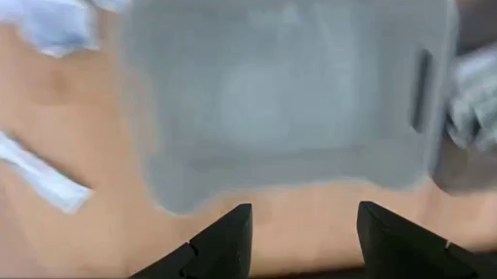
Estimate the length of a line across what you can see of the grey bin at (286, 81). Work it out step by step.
Real size ≈ 23.9 cm
Edge pixels: (124, 104), (443, 92)
Size in the image = sqrt((443 - 124)^2 + (104 - 92)^2) = 319 px
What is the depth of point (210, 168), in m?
0.293
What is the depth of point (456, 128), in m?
0.292
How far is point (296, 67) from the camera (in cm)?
26.3
